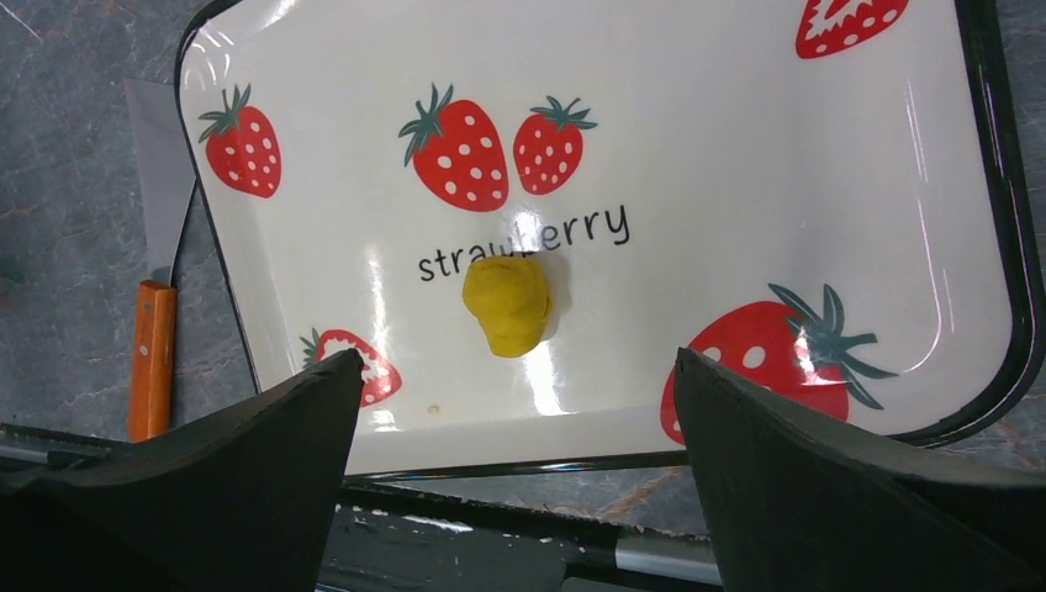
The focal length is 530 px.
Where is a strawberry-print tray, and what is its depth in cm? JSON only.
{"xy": [743, 159], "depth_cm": 20.6}
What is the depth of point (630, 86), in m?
0.217
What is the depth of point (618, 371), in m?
0.239
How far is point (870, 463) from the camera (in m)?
0.070
